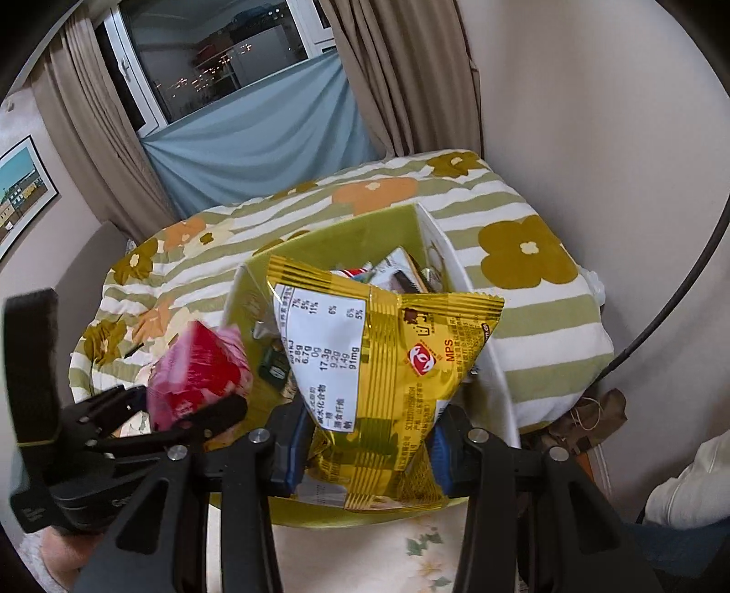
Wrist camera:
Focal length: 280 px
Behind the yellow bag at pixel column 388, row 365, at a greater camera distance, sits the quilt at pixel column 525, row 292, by 46.8 cm.
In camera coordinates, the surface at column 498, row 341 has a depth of 51.5 cm.
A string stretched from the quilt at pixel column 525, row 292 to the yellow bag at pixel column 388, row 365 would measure 58.5 cm.
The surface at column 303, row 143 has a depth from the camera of 126.5 cm.
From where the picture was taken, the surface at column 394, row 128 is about 108.9 cm away.
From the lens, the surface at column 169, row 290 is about 97.7 cm away.
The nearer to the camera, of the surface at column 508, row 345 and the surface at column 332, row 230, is the surface at column 332, row 230.
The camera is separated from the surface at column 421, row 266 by 36.8 cm.
